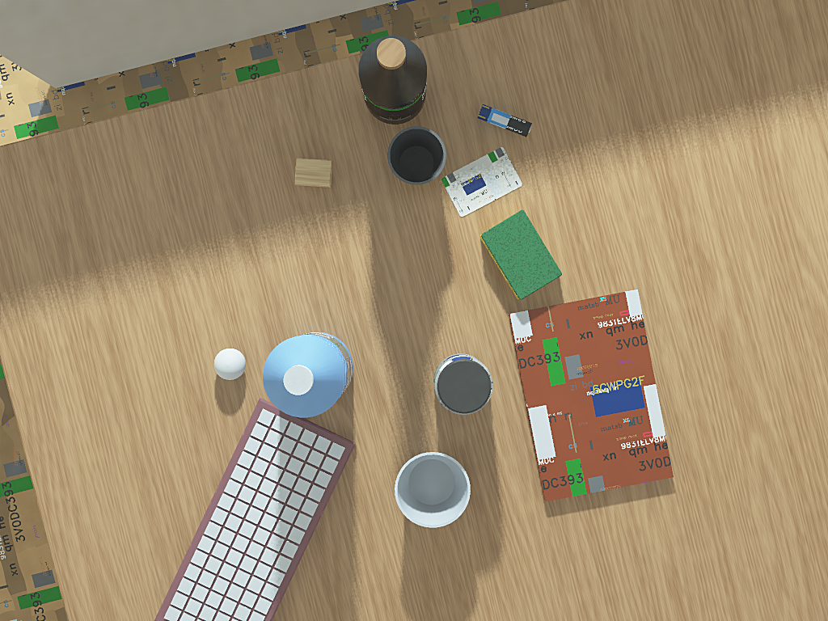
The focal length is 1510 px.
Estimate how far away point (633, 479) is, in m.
1.837
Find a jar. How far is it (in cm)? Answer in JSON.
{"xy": [462, 384], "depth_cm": 172.4}
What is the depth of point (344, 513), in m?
1.851
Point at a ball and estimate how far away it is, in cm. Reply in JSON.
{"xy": [230, 364], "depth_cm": 181.2}
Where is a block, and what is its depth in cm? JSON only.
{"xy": [313, 172], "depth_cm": 183.2}
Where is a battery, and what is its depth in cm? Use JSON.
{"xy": [504, 120], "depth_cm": 183.1}
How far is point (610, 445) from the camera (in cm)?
183.7
